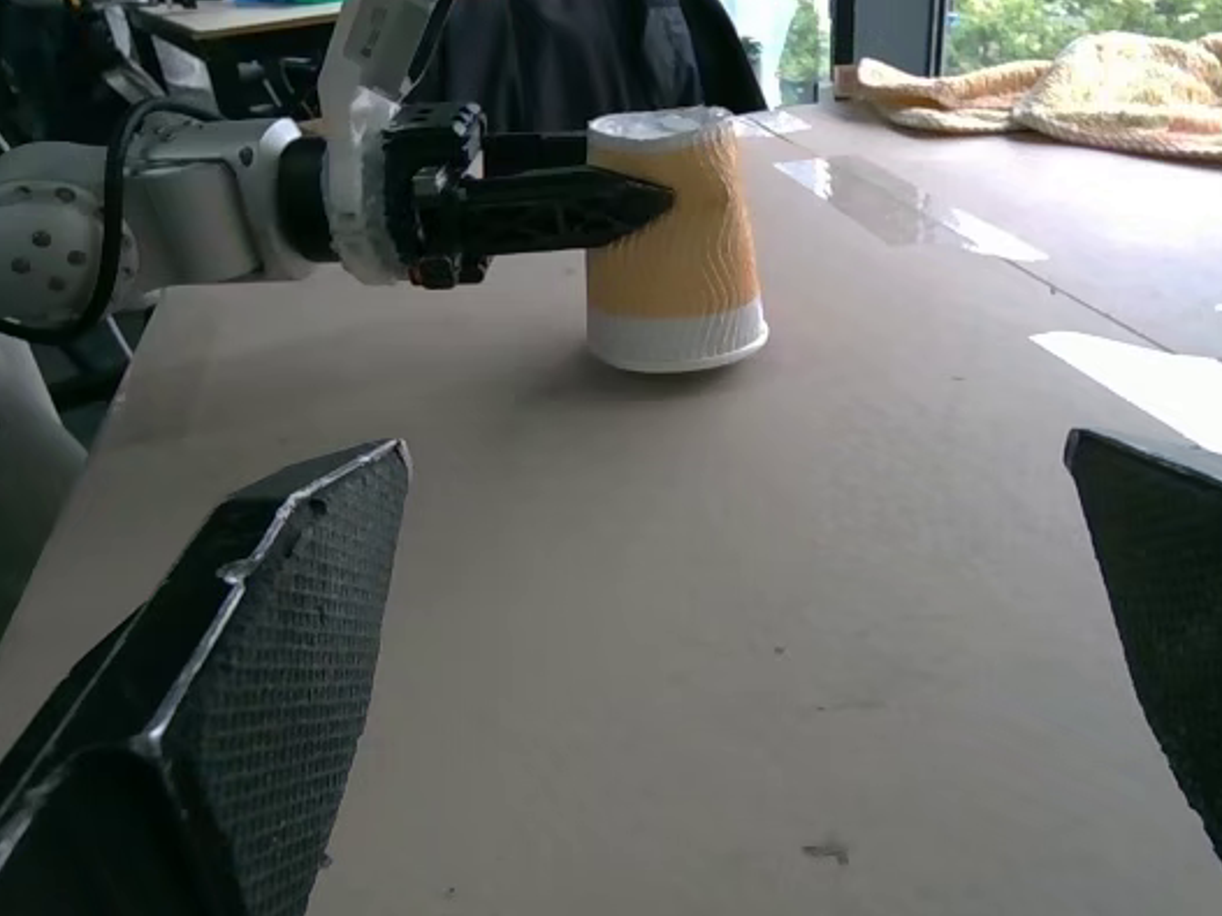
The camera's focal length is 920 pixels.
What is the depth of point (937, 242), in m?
0.48
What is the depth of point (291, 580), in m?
0.07
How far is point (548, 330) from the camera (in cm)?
42.6
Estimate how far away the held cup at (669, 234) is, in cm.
36.2
